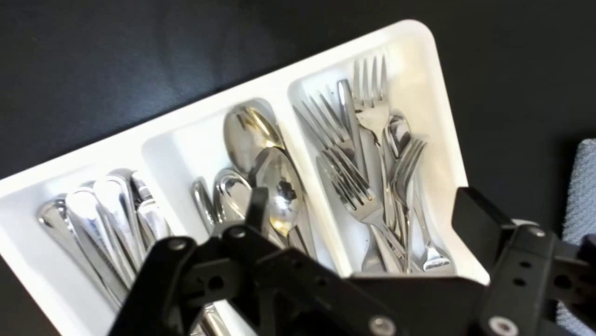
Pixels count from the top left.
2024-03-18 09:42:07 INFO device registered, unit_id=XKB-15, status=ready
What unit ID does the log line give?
XKB-15
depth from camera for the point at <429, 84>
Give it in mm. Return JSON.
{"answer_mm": 212}
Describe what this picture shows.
A black gripper is held over a white divided tray of silver cutlery on a dark surface.
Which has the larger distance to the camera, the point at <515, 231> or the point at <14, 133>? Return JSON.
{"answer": "point at <14, 133>"}
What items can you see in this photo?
There are forks, spoons and other metal cutlery in a white divided tray, a grey textured item at the right edge, and black gripper parts.
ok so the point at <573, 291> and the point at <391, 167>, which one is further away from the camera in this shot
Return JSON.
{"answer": "point at <391, 167>"}
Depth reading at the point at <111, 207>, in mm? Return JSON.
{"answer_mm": 238}
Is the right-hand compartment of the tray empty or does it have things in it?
It has things in it
